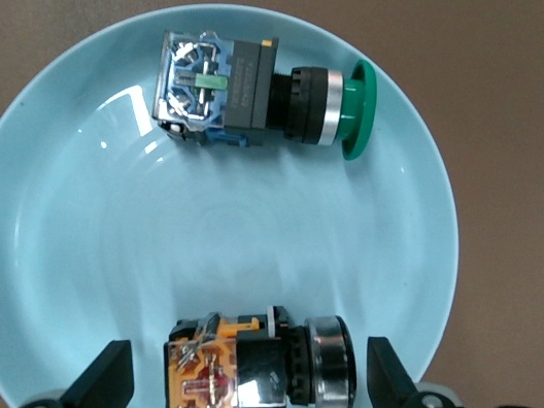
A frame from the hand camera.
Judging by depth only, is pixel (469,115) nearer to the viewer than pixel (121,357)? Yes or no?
no
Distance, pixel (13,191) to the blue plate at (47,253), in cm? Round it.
3 cm
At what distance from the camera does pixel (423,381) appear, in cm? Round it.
17 cm
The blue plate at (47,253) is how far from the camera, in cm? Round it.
16 cm
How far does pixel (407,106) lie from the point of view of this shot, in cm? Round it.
16 cm
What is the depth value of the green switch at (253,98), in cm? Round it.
14 cm
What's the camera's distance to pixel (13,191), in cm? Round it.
15 cm
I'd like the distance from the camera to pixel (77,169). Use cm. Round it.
16 cm
